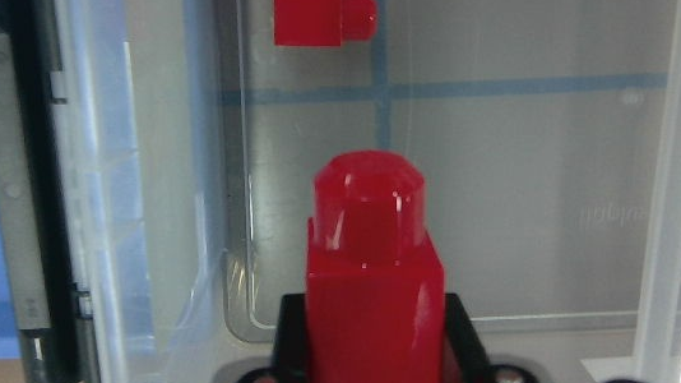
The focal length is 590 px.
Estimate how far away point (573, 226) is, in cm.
39.8
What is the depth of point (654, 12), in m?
0.37
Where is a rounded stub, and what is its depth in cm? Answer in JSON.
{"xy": [370, 207], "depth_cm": 13.3}
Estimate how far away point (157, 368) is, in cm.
25.1
